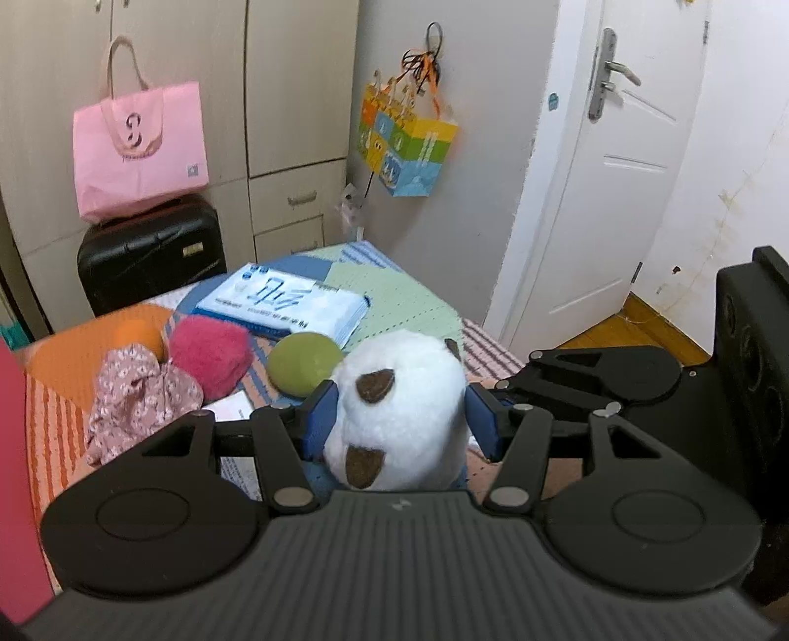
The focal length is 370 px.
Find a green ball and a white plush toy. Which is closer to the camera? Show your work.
Green ball: pixel (304, 364), depth ≈ 20.5 cm
White plush toy: pixel (400, 414), depth ≈ 12.5 cm
Depths: 12.5 < 20.5
Closer: white plush toy
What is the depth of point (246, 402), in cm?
19.5
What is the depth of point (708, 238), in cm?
103.7
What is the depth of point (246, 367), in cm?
23.1
